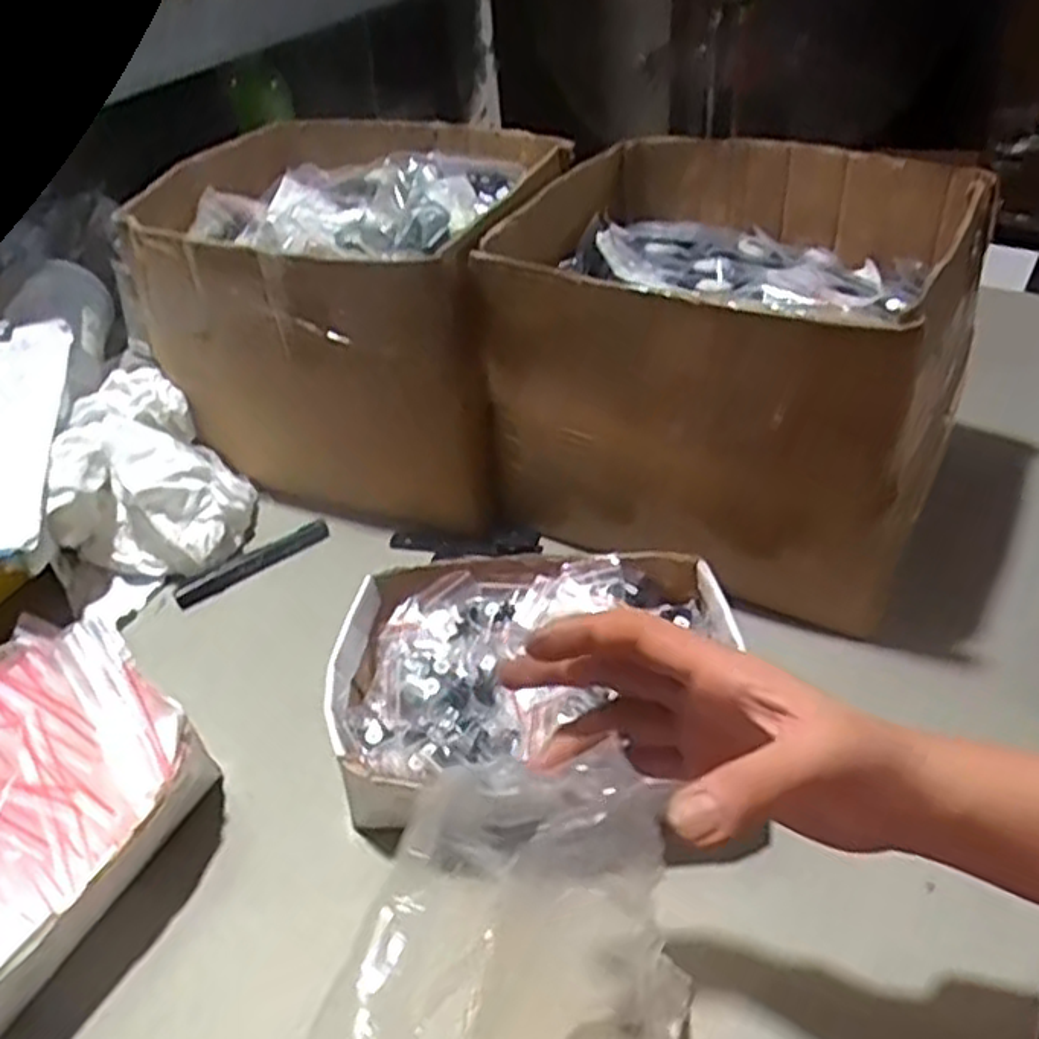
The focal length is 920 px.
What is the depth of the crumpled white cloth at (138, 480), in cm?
76.3
